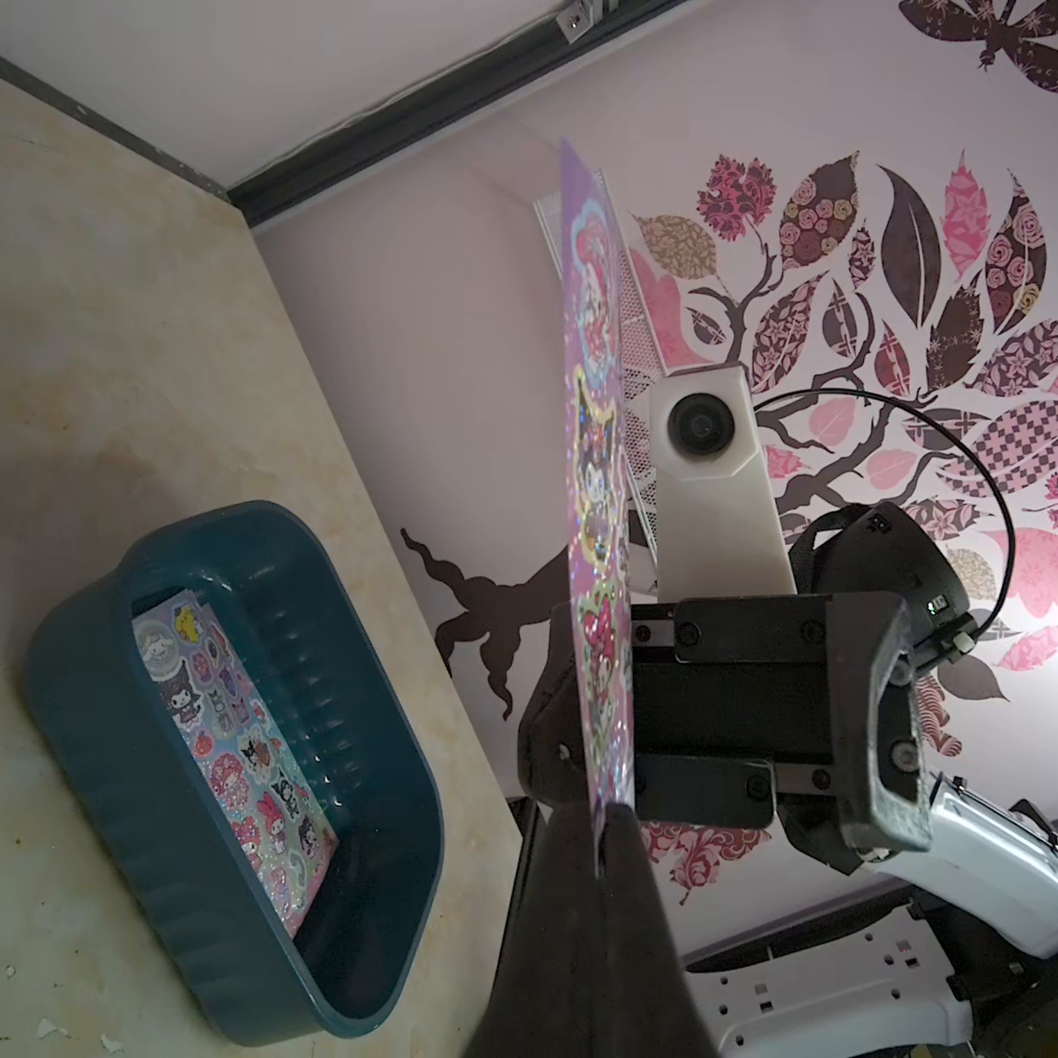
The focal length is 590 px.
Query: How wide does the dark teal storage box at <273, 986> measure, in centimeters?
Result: about 16.8 cm
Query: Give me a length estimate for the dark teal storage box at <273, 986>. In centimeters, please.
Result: about 23.5 cm
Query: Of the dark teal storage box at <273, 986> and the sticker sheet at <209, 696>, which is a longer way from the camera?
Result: the sticker sheet
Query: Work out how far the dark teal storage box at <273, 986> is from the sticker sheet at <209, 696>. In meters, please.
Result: about 0.139 m
